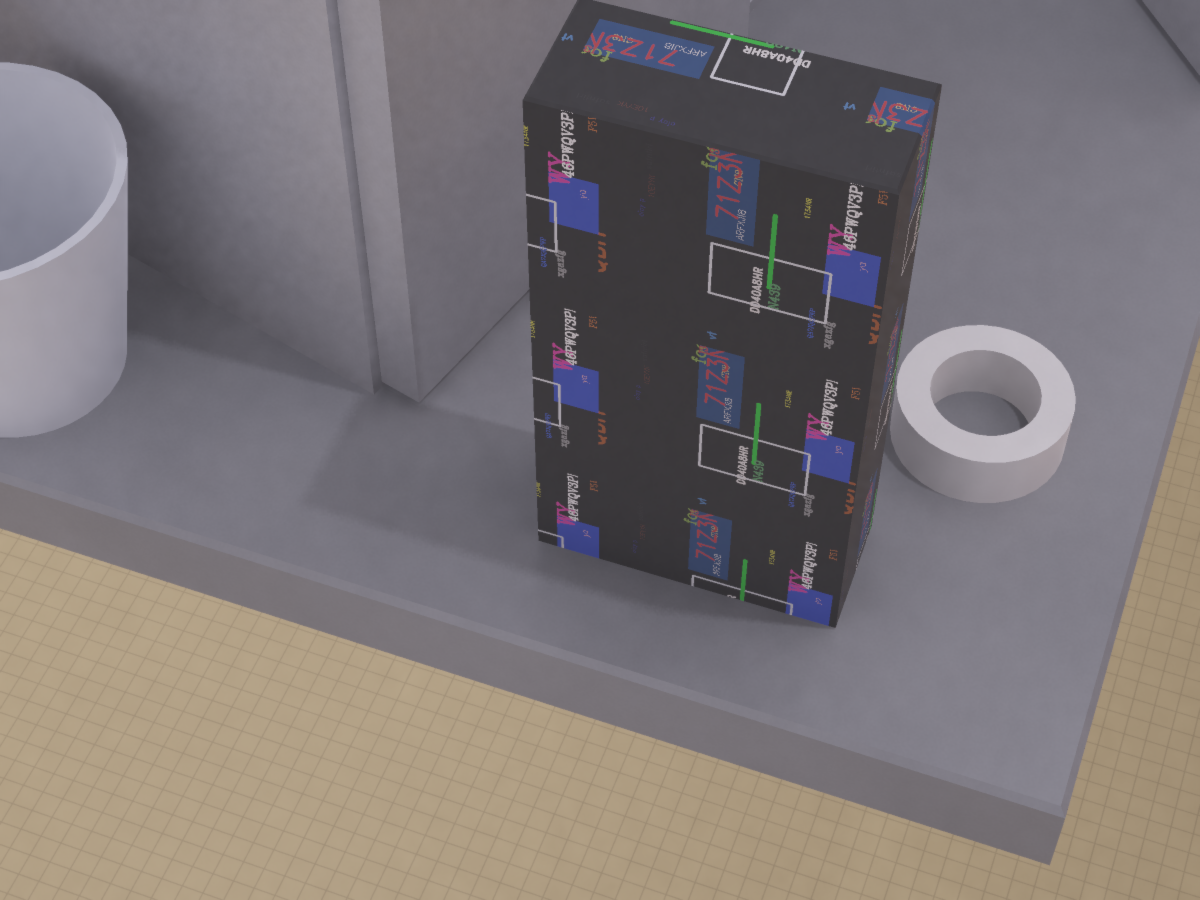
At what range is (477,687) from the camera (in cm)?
164.5

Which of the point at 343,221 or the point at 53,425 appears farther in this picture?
the point at 53,425

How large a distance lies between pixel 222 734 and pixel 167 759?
0.137 ft

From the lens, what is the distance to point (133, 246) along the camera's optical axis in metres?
0.711

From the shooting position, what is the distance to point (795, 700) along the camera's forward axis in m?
0.616

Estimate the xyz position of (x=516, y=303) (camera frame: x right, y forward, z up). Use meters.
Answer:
(-0.026, 0.704, 0.045)

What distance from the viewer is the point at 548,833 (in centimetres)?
157.3

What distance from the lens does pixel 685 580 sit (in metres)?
0.637

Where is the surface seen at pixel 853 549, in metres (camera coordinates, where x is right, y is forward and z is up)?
(0.068, 0.617, -0.027)

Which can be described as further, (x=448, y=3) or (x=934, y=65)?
(x=934, y=65)

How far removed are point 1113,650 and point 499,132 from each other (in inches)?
44.34

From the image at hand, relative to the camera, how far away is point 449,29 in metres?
0.589

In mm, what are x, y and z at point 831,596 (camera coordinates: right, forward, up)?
(63, 619, -40)

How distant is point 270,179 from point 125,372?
90 millimetres

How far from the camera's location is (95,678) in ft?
5.412

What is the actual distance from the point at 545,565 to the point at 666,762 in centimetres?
98.3

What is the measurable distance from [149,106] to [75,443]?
102 millimetres

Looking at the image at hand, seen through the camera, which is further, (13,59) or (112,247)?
(13,59)

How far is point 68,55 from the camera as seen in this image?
2.150 ft

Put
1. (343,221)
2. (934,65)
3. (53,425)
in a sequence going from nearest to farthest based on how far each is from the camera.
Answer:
(343,221)
(53,425)
(934,65)

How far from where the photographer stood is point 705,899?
1542 mm

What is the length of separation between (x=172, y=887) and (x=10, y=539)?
32.9 centimetres

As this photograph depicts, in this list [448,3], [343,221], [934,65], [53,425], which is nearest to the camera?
[448,3]
